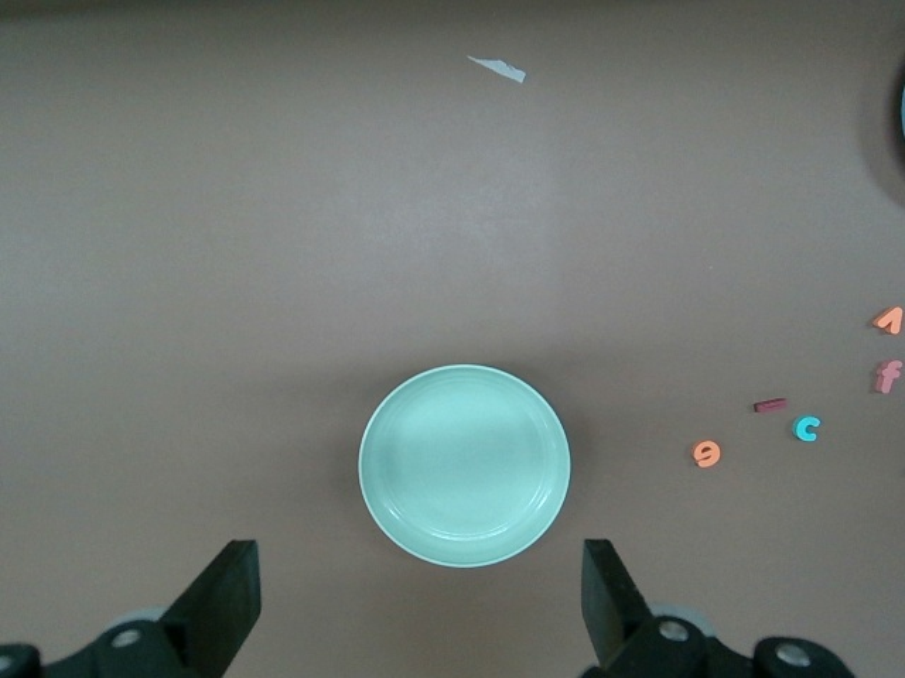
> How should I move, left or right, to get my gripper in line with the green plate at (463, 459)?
Right
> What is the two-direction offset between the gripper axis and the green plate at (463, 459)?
Right: 16 mm; down: 81 mm
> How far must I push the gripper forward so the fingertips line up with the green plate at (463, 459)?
~361 mm
